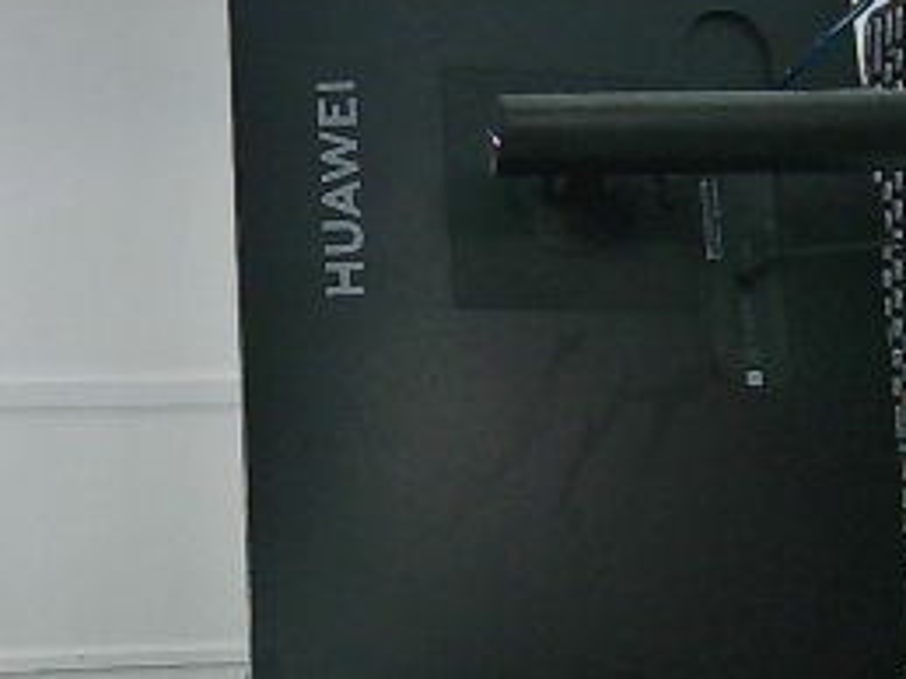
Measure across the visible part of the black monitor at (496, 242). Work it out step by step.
True size ≈ 31.0 cm
Endpoints: (241, 251), (874, 230)
Size in the image = √((874 − 241)² + (251 − 230)²) = 633 px
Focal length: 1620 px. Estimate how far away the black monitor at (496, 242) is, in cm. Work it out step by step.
Distance from the camera = focal length × true size / size in the image = 1620 × 31.0 / 633 = 79.3 cm
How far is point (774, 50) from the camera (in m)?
0.810
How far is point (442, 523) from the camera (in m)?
0.734
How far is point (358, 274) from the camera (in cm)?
74.4
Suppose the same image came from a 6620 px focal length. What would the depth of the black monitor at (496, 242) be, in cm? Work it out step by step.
Distance from the camera = focal length × true size / size in the image = 6620 × 31.0 / 633 = 324.2 cm
